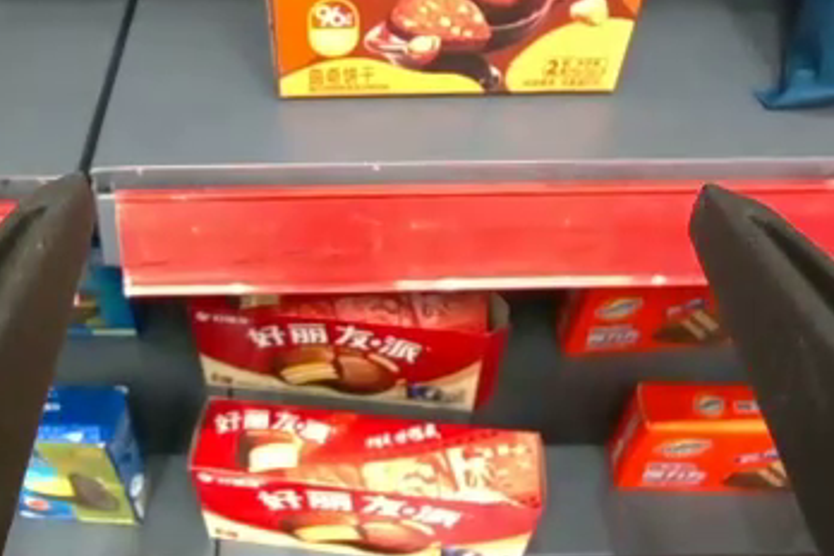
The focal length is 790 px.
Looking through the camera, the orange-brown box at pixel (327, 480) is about 52 cm away.
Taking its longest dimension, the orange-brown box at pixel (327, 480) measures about 23 cm.
